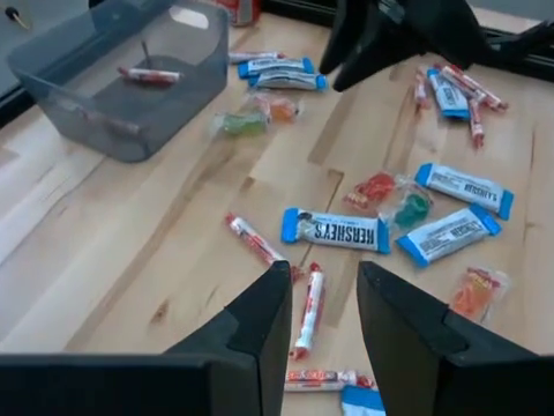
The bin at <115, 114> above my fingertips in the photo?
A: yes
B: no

A

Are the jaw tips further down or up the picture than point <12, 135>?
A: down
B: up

A

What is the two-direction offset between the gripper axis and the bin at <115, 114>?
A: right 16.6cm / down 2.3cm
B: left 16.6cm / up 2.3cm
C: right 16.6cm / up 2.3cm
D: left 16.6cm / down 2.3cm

B

